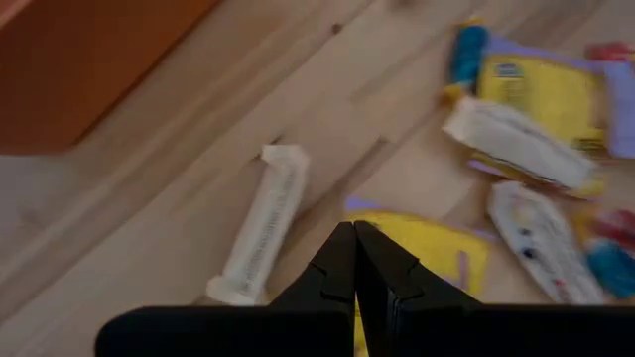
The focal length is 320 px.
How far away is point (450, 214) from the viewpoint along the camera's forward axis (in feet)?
0.563

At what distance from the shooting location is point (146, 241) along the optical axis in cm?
16.4

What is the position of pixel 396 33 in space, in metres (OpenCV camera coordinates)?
(0.044, -0.085, 0.183)

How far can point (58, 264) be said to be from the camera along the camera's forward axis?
0.161 m

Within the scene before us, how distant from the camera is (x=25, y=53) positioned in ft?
0.341

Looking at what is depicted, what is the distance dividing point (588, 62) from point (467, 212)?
0.112 m

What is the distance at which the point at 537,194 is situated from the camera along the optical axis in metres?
0.162

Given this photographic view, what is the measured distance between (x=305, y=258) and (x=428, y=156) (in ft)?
0.282

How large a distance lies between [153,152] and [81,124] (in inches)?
1.35

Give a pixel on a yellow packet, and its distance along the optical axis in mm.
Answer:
(437, 251), 162 mm

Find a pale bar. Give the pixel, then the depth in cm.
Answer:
[260,227], 16.6 cm

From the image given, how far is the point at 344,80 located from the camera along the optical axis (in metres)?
0.178

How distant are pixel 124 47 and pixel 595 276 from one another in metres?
0.254

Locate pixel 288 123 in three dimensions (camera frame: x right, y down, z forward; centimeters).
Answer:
(-1.7, -3.1, 17.4)

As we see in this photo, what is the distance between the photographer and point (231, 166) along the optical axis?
0.170 meters

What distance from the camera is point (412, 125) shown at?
0.580ft
